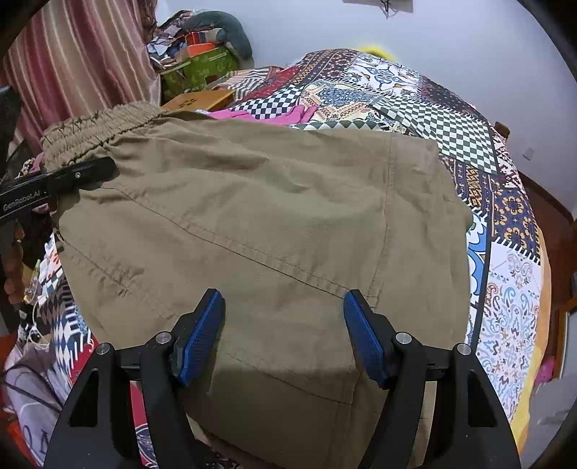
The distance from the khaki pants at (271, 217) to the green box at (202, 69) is 153.1 centimetres.
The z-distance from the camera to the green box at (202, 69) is 108.1 centimetres.
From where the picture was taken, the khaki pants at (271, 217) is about 15.2 centimetres away.
